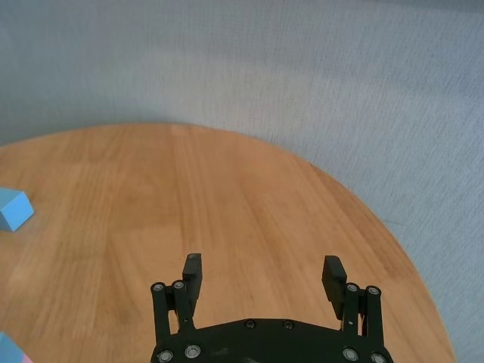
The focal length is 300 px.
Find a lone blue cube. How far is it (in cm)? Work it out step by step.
Pixel: (13, 209)
Edges: (17, 190), (17, 230)
Apparent span = 230 - 190 = 40 px
True span ≈ 4.2 cm
Depth = focal length * true span / apparent span = 300 * 4.2 / 40 = 31.5 cm
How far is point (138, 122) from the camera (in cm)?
54.3
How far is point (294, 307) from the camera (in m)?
0.260
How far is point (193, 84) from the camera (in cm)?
47.3
